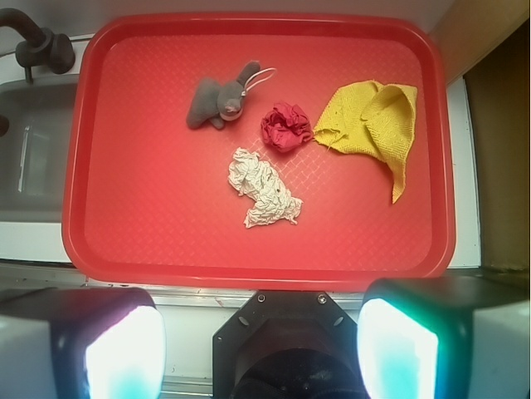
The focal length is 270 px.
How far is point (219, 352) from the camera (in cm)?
25.2
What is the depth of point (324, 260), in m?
0.285
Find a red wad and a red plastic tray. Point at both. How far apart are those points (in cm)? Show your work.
Red wad: at (286, 126), depth: about 27.1 cm
Red plastic tray: at (150, 209), depth: about 29.6 cm
Offset in the image plane: about 16.6 cm
Depth offset = 29.6 - 27.1 = 2.5 cm
Distance = sqrt(offset in the image plane^2 + depth offset^2) = sqrt(16.6^2 + 2.5^2) = 16.8 cm
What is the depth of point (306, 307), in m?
0.263
